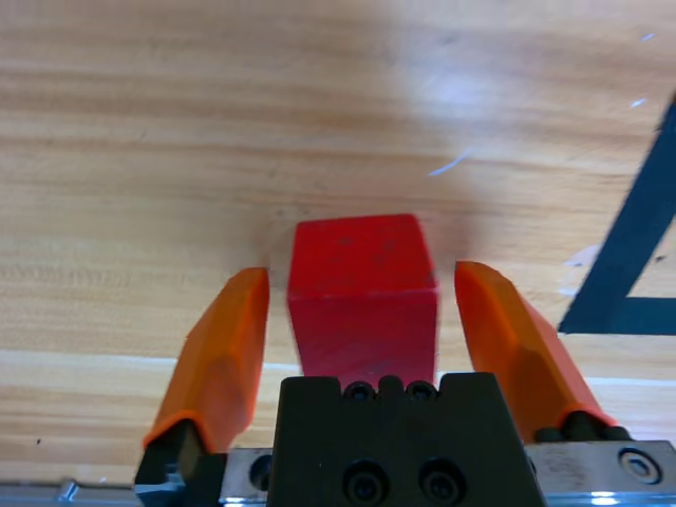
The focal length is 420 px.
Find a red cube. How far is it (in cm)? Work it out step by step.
Position in the image: (359, 264)
Edges: (289, 306), (437, 295)
Span in the image = sqrt((437 - 289)**2 + (306 - 295)**2) = 148 px
Physical span ~ 3.9 cm
Depth = focal length * physical span / span in the image = 420 * 3.9 / 148 = 11.1 cm
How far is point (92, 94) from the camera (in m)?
0.117
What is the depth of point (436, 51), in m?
0.110
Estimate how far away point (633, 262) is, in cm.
14.8
